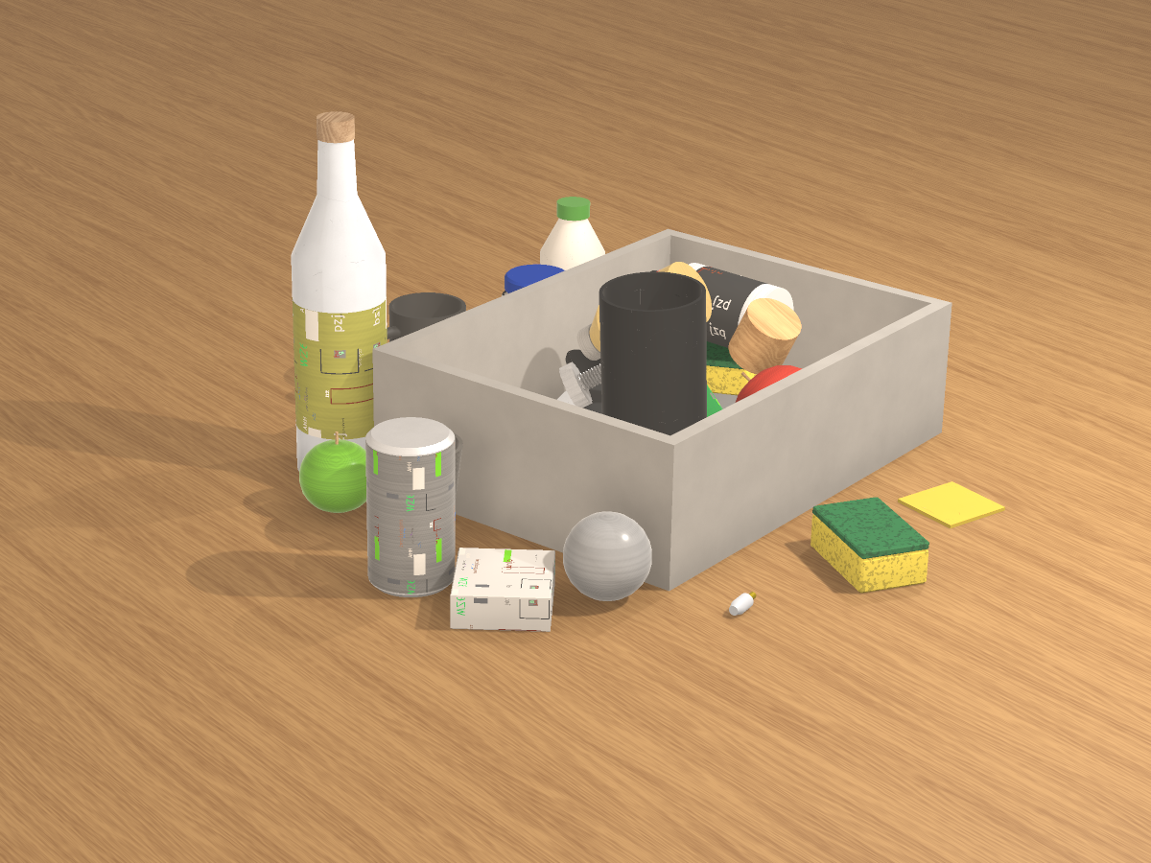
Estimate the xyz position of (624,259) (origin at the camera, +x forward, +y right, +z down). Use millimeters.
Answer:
(2260, 44, -154)

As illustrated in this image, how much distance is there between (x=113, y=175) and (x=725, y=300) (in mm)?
953

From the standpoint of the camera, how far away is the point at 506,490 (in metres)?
1.99

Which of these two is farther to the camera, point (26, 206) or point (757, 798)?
point (26, 206)

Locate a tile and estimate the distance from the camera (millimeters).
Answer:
(951, 504), 2056 millimeters

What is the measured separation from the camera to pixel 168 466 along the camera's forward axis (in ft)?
6.92

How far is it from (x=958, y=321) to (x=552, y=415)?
65.9 centimetres

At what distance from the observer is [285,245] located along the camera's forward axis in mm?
2630

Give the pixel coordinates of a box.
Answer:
[503, 590]

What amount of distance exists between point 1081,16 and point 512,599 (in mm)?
2050

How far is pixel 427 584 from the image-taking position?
189.0cm

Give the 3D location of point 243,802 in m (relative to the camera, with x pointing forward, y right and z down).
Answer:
(1.626, -0.213, 0.238)

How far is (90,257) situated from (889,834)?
128.1 cm

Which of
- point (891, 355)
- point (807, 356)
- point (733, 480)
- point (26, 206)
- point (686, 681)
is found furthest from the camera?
point (26, 206)

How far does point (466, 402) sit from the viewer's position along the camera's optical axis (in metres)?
1.99

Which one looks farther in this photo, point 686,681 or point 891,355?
point 891,355

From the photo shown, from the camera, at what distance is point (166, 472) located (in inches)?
82.62

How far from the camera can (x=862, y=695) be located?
176.8 centimetres

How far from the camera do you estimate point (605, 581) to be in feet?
6.10
